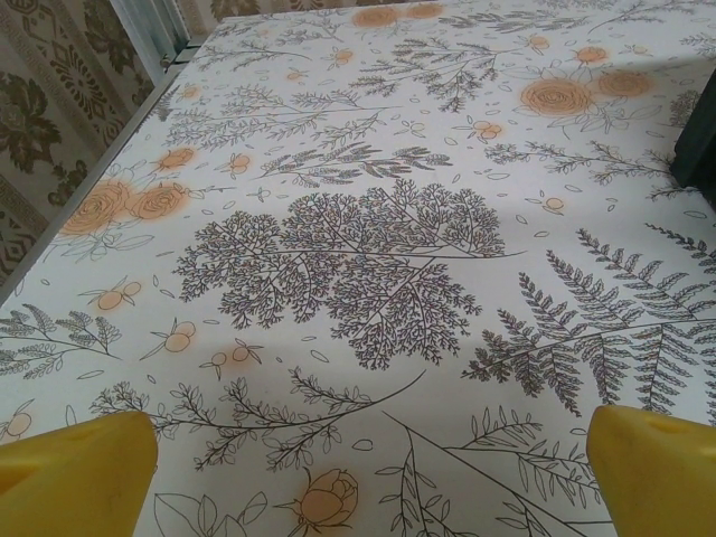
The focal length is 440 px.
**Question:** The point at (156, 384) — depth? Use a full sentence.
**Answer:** The camera's distance to the point at (156, 384) comes out to 17.5 cm.

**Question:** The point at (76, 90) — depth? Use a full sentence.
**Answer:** The camera's distance to the point at (76, 90) comes out to 34.6 cm.

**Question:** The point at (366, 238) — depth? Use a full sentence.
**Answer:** The camera's distance to the point at (366, 238) comes out to 20.9 cm.

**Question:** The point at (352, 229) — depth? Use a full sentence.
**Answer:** The camera's distance to the point at (352, 229) comes out to 21.4 cm.

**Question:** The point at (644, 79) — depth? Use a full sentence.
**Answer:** The camera's distance to the point at (644, 79) comes out to 25.9 cm.

